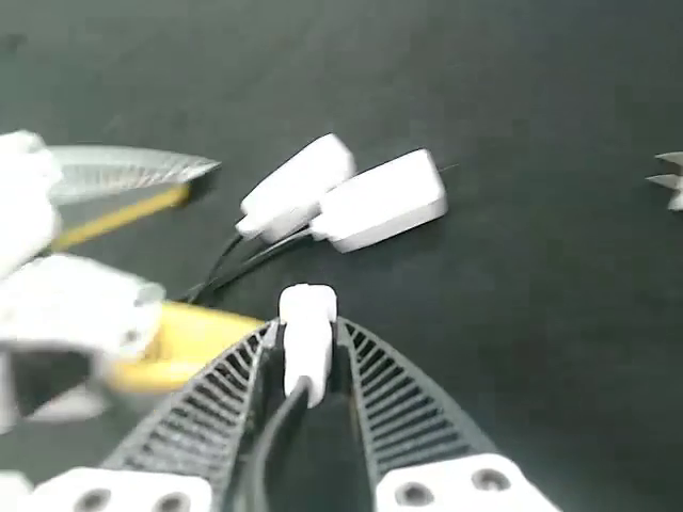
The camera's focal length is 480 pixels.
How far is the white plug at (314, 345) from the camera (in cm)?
11.5
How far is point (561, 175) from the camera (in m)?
0.223
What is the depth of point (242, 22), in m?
0.322
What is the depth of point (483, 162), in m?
0.235
